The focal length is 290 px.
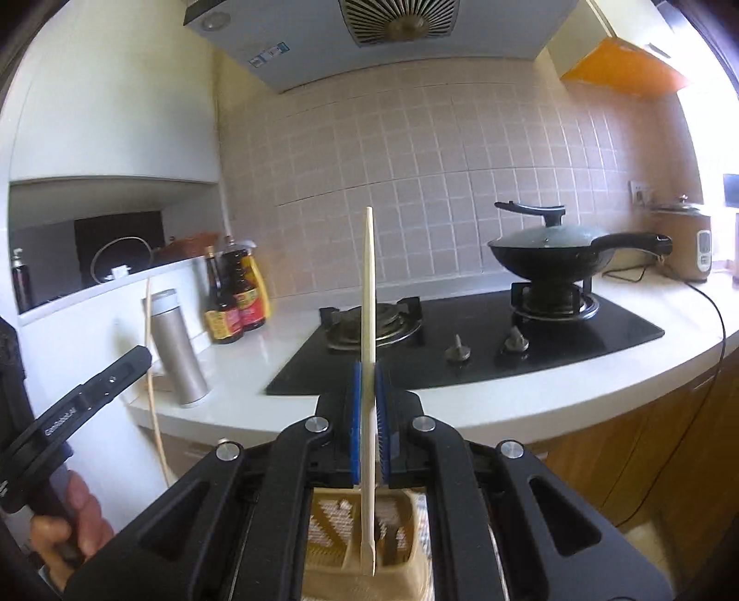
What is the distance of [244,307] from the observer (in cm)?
76.8

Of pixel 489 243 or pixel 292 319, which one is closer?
pixel 489 243

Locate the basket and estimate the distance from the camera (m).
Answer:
[332,531], 0.206 m

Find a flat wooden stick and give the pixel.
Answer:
[367,300]

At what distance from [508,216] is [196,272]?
94.3cm

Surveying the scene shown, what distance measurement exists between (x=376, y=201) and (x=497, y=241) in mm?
389

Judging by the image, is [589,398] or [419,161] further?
[419,161]

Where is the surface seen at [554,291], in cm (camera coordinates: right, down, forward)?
(39.8, -2.2, 51.2)

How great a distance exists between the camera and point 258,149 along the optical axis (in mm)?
806

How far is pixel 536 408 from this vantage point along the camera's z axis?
27.8 cm

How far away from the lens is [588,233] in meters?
0.410

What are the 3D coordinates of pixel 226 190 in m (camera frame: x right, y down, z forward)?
(-0.503, -0.390, 0.861)

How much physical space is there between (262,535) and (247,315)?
0.816 metres

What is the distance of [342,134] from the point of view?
2.495 ft

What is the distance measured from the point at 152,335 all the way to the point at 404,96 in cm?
89.1

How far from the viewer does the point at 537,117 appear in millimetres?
642

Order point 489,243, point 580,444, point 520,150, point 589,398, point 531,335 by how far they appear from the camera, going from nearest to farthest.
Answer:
point 589,398, point 580,444, point 531,335, point 489,243, point 520,150

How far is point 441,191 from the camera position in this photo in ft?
2.525

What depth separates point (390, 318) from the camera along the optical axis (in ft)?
1.909
